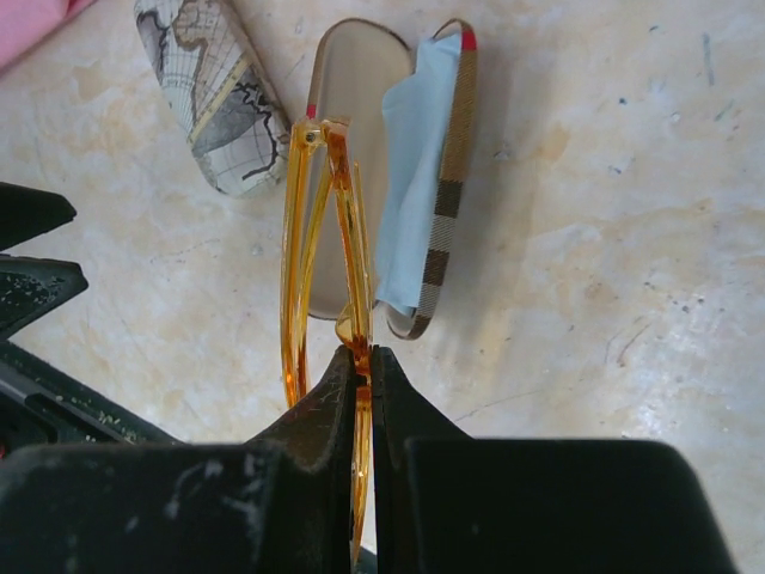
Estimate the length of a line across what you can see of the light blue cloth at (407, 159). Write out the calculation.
Actual size ≈ 13.5 cm
Endpoints: (384, 300), (427, 40)
Apparent size = √((427 − 384)² + (300 − 40)²) = 264 px
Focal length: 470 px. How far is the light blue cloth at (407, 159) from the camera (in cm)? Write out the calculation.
Depth = focal length × actual size / apparent size = 470 × 13.5 / 264 = 24.0 cm
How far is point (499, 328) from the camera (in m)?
0.266
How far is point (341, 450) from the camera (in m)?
0.074
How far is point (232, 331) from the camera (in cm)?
33.4
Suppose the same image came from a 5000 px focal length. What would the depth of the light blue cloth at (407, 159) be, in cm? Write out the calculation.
Depth = focal length × actual size / apparent size = 5000 × 13.5 / 264 = 255.7 cm
